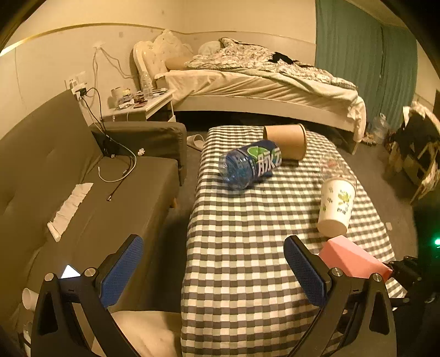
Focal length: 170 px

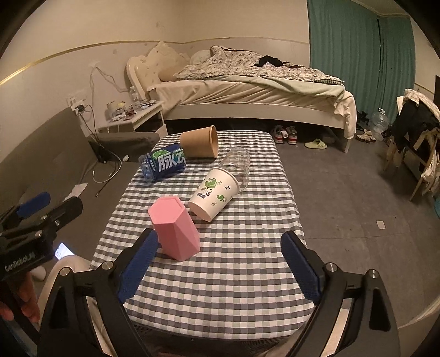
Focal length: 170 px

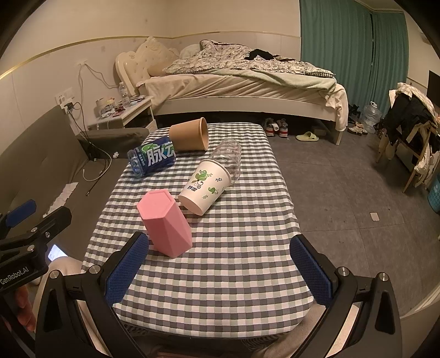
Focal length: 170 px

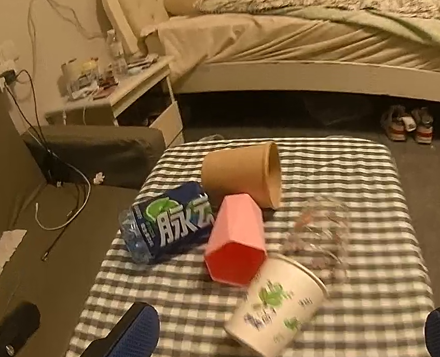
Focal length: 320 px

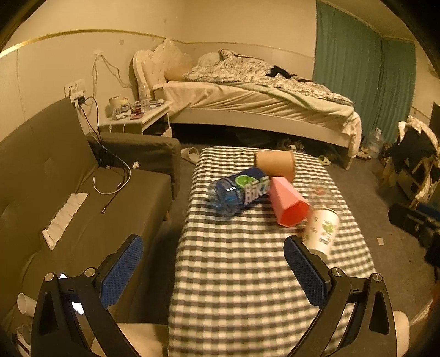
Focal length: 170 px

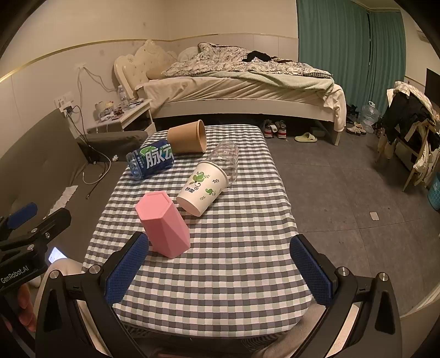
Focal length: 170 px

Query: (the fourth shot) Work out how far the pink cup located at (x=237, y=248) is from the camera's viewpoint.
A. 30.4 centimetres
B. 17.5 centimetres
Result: A.
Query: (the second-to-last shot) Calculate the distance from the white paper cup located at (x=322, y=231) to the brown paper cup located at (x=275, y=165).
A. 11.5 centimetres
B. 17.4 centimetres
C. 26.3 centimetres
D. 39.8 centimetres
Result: B.
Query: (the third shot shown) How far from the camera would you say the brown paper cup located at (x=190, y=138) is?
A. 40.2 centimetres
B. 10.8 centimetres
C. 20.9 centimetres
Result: A.
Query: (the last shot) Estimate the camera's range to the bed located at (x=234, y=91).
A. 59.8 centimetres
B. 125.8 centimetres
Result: B.
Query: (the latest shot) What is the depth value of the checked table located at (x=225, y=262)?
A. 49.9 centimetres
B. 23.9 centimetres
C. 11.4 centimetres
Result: B.
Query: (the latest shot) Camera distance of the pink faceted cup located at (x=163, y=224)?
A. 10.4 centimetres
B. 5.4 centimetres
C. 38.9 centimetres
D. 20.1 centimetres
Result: D.
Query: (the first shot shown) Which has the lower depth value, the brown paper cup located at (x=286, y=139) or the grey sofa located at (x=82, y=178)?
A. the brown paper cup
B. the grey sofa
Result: A.
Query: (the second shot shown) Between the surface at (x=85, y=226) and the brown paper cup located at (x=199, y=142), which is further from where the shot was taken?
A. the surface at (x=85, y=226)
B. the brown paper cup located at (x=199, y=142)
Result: A.
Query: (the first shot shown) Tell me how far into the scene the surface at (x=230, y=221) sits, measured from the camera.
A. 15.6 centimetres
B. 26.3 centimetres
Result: B.
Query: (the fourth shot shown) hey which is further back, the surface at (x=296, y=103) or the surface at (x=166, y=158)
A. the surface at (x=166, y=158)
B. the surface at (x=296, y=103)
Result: B.
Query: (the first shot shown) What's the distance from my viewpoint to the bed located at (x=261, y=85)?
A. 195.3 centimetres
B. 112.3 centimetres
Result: B.
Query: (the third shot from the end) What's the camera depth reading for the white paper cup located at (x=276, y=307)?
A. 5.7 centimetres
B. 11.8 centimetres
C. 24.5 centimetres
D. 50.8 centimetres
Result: C.
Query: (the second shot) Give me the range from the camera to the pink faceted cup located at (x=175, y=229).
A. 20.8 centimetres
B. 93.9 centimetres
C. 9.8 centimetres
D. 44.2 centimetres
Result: A.
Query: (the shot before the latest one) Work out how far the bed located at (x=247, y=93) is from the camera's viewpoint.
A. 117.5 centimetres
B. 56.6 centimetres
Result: A.
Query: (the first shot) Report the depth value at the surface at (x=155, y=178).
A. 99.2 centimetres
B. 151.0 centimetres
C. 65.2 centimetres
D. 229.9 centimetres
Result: C.
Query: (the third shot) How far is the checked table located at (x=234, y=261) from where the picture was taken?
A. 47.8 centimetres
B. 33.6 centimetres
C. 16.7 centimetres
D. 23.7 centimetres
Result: D.
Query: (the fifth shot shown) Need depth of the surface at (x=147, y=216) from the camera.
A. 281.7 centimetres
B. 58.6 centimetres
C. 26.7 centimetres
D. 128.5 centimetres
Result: B.
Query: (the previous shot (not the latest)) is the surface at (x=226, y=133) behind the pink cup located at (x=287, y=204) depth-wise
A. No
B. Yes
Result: B.
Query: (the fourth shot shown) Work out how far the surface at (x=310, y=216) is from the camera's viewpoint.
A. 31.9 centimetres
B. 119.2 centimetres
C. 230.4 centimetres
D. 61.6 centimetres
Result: A.
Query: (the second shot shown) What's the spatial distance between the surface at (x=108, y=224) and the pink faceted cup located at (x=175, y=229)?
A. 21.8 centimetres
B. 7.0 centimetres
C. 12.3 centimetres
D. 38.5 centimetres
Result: A.
